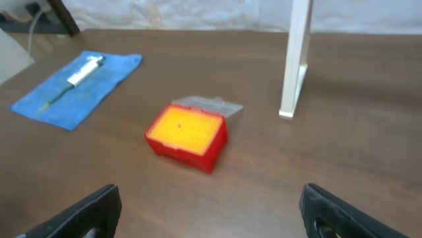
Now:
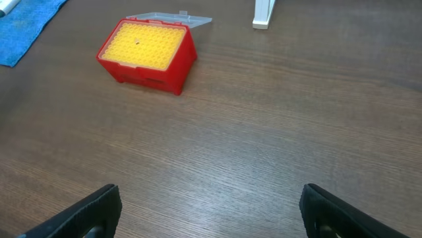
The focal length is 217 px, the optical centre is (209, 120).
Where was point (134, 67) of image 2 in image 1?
[175, 149]
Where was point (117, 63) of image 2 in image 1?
[161, 143]
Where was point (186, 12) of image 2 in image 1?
[220, 98]
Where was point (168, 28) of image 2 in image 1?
[207, 116]
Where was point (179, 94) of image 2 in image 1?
[210, 173]
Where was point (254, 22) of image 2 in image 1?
[280, 113]
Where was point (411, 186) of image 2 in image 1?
out of view
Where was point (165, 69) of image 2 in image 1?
[201, 154]
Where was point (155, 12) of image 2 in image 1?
[195, 97]
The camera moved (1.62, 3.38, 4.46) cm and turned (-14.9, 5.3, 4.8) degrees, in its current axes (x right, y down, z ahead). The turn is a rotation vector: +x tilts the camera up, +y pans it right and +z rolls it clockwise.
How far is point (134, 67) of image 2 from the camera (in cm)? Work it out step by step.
Same point in image 1: (175, 149)
Lens distortion: small
Without the rotation = (175, 149) rotated by (14.9, -5.3, -4.8) degrees = (154, 96)
Disparity in y = 96 - 67 = 29 px
Pixels from centre = 96 - 120 = -24 px
Depth = (focal length * move down - pixels from centre * move ahead) / disparity = (217 * 3.38 - (-24) * 4.46) / 29 = (733.46 - (-107.04)) / 29 = 840.5 / 29 = 29.0 cm
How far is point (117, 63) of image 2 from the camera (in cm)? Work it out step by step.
Same point in image 1: (161, 143)
Lens distortion: small
Without the rotation = (161, 143) rotated by (14.9, -5.3, -4.8) degrees = (139, 91)
Disparity in y = 91 - 63 = 28 px
Pixels from centre = 91 - 120 = -29 px
Depth = (focal length * move down - pixels from centre * move ahead) / disparity = (217 * 3.38 - (-29) * 4.46) / 28 = (733.46 - (-129.34)) / 28 = 862.8 / 28 = 30.8 cm
